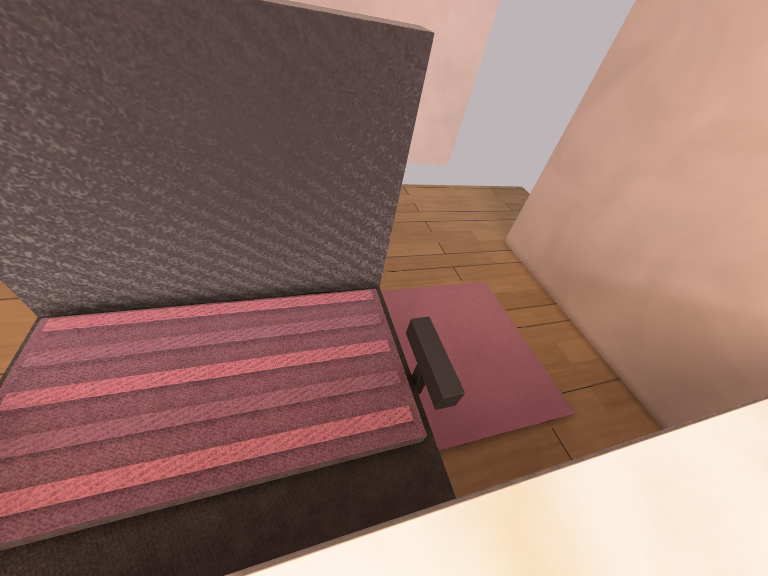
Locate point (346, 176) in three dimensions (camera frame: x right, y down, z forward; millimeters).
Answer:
(-85, -253, 691)

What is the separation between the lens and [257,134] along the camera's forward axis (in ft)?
1.908

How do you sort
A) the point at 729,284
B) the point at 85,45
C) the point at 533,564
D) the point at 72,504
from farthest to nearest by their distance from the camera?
1. the point at 729,284
2. the point at 72,504
3. the point at 85,45
4. the point at 533,564

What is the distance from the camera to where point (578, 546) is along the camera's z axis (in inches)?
15.13

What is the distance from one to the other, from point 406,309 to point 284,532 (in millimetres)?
1195

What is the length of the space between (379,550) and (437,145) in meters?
3.161

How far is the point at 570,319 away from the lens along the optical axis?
5.964 feet

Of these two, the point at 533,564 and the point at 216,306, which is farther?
the point at 216,306

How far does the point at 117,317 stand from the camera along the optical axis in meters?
0.722

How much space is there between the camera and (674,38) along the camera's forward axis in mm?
1244

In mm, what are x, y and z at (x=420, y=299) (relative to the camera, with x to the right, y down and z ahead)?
(206, 65, 1718)

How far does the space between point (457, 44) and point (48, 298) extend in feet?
9.567

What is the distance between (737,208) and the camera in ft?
3.653

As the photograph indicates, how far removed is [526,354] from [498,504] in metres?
1.301

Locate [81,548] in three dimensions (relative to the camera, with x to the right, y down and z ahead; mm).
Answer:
(-479, 412, 482)

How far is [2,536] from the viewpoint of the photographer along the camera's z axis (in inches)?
17.76

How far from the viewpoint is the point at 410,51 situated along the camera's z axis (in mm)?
551

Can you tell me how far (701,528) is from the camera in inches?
16.61

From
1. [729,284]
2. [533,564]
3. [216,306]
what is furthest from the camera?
[729,284]

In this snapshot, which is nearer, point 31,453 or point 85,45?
point 85,45

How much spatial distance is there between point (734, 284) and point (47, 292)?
212.8 cm

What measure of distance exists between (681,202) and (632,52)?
0.738m

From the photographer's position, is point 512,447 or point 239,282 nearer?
point 239,282
